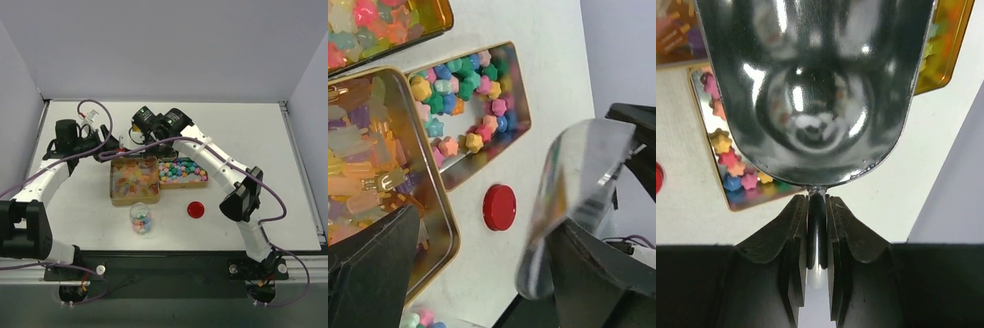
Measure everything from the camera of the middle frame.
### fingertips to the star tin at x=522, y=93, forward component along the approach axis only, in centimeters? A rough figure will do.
Around 31 cm forward.

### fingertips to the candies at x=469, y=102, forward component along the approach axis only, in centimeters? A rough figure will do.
Around 26 cm forward.

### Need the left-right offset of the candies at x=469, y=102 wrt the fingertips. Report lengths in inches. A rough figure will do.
Best guess: 1 in to the left.

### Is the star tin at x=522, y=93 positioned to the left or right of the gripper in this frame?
right

